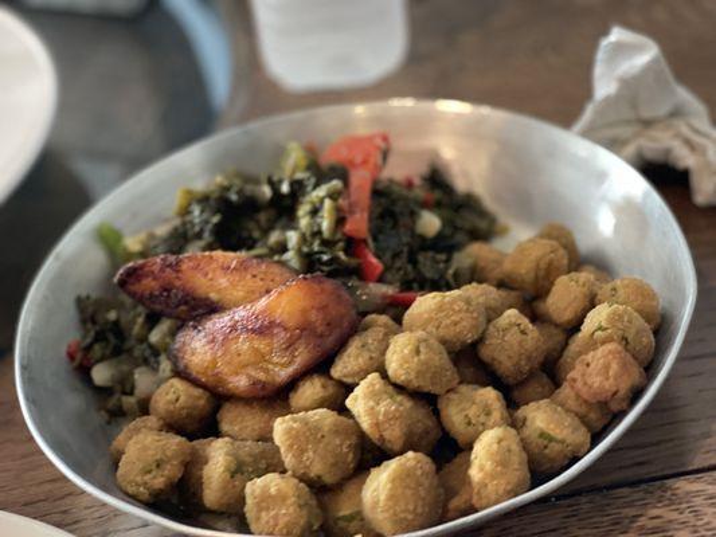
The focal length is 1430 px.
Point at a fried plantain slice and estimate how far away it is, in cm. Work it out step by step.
Location: (266, 338)
Opposite edges: (179, 372), (352, 305)
Apparent span = sqrt((352 - 179)**2 + (372 - 305)**2) = 186 px
Actual span ~ 6.0 cm
Depth = focal length * actual span / apparent span = 1430 * 6.0 / 186 = 46.1 cm
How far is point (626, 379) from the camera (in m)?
0.44
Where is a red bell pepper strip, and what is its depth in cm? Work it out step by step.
Location: (359, 175)
Opposite edges: (356, 238), (360, 136)
Apparent span = sqrt((360 - 356)**2 + (238 - 136)**2) = 102 px
Actual span ~ 4.0 cm
Depth = focal length * actual span / apparent span = 1430 * 4.0 / 102 = 56.1 cm
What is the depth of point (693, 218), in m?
0.56
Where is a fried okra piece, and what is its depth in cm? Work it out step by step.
Location: (392, 416)
Opposite edges: (353, 389), (434, 445)
Apparent span = sqrt((434 - 353)**2 + (445 - 389)**2) = 98 px
Actual span ~ 3.0 cm
Depth = focal length * actual span / apparent span = 1430 * 3.0 / 98 = 43.8 cm
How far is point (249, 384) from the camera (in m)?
0.46
